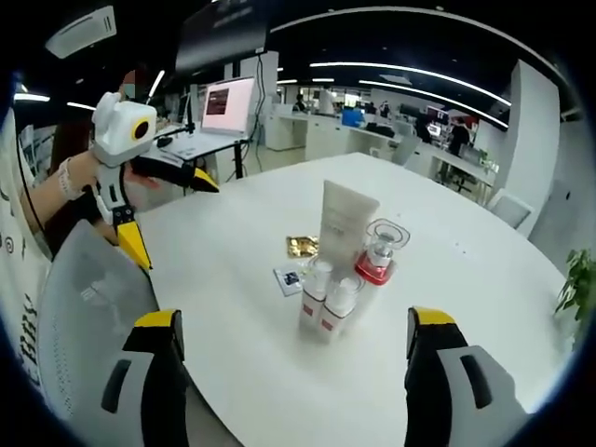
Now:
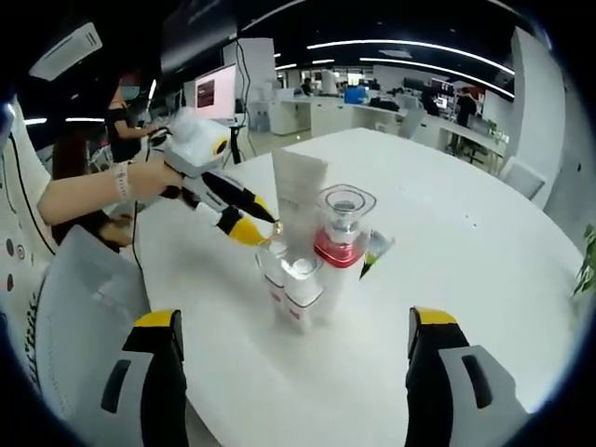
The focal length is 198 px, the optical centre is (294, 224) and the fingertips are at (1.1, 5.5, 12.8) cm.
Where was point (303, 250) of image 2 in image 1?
[346, 269]
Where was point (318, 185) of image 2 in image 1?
[367, 218]
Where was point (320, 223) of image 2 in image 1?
[363, 249]
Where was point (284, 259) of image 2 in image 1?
[332, 277]
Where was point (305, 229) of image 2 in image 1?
[347, 252]
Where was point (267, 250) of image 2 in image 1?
[316, 268]
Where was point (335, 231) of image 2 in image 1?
[376, 256]
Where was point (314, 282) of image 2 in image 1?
[353, 297]
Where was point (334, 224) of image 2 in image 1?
[376, 251]
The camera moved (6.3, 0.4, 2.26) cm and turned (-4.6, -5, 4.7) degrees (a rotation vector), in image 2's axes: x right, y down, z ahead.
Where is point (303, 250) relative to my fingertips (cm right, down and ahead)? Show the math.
Same point in image 1: (346, 269)
Lens distortion: small
With the camera's turn undone = (346, 269) rotated by (4.6, 5, -4.7) degrees = (367, 248)
Shift in x = 367 - 303 = 64 px
Pixels from centre = 367 - 294 = 73 px
Depth = (focal length × move right - pixels from centre × move ahead) / shift = (198 × 6.3 - 73 × 2.26) / 64 = (1247.4 - 164.98) / 64 = 1082.42 / 64 = 16.9 cm
Right of the camera = (x - centre x) × depth / focal length = (303 - 294) × 16.9 / 198 = 0.8 cm
Down from the camera = (y - centre y) × depth / focal length = (250 - 224) × 16.9 / 198 = 2.2 cm
From the fingertips = (right, down, depth) - fingertips = (0.8, 2.2, 16.9) - (1.1, 5.5, 12.8) = (-0.3, -3.3, 4.1) cm
Between the fingers? no
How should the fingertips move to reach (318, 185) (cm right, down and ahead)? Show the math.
Same point in image 1: (367, 218)
Lens distortion: small
With the camera's turn undone = (367, 218) rotated by (4.6, 5, -4.7) degrees = (386, 195)
Shift in x = 386 - 318 = 68 px
Pixels from centre = 386 - 294 = 92 px
Depth = (focal length × move right - pixels from centre × move ahead) / shift = (198 × 6.3 - 92 × 2.26) / 68 = (1247.4 - 207.92) / 68 = 1039.48 / 68 = 15.3 cm
Right of the camera = (x - centre x) × depth / focal length = (318 - 294) × 15.3 / 198 = 1.9 cm
Down from the camera = (y - centre y) × depth / focal length = (185 - 224) × 15.3 / 198 = -3.0 cm
From the fingertips = (right, down, depth) - fingertips = (1.9, -3.0, 15.3) - (1.1, 5.5, 12.8) = (0.8, -8.5, 2.5) cm
Between the fingers? no
